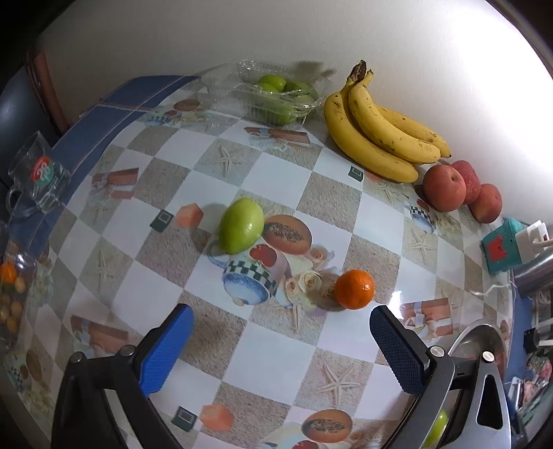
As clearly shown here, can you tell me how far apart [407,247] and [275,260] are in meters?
0.161

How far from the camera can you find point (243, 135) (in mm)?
262

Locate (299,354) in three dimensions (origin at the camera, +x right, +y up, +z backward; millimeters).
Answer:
(18, -100, -172)

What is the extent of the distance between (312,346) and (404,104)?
394mm

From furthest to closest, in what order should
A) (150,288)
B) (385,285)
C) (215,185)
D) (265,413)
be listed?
1. (215,185)
2. (385,285)
3. (150,288)
4. (265,413)

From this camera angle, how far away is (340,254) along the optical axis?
21.3cm

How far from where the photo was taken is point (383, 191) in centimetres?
25.4

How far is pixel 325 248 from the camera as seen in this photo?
0.214m

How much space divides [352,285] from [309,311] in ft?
0.156

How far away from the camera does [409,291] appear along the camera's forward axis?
20.5 cm

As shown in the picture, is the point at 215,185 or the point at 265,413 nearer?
the point at 265,413

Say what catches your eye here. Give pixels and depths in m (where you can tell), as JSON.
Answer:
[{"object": "loose green fruit", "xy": [240, 225], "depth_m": 0.177}, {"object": "steel bowl", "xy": [484, 334]}, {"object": "loose orange", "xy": [354, 288], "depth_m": 0.169}, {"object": "clear plastic tray", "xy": [266, 93]}, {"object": "patterned tabletop", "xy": [345, 193], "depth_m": 0.242}, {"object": "glass mug", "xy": [38, 176]}]

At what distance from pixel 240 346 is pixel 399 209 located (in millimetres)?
248

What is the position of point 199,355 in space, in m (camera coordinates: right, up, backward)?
(-0.071, -0.100, -0.159)

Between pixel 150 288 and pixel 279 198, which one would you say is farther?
pixel 279 198

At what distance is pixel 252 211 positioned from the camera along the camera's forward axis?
183 millimetres

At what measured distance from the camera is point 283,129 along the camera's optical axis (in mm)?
281

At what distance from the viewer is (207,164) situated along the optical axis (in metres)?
0.235
